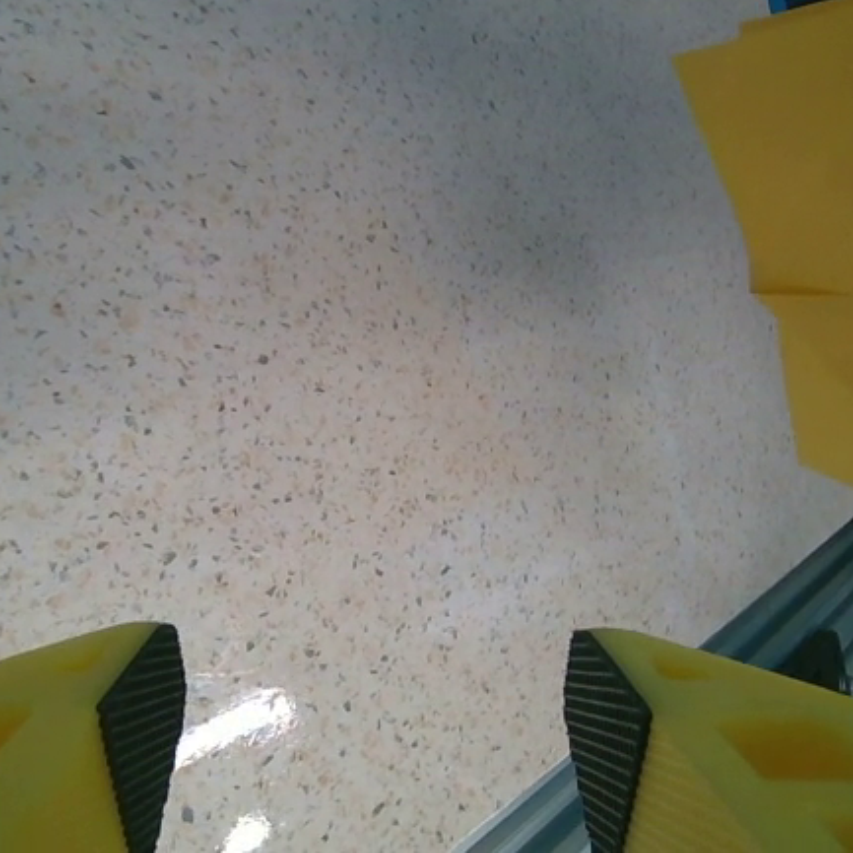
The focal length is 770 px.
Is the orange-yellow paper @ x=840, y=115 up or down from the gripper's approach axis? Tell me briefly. It's up.
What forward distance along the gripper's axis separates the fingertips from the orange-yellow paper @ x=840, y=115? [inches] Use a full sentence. Ignoring sideways offset, the orange-yellow paper @ x=840, y=115 is ahead of the fingertips along the approach axis by 7.2 inches.
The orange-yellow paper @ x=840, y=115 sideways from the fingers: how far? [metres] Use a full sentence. For the fingers to line up with the orange-yellow paper @ x=840, y=115, the hand should shift 0.143 metres to the right.
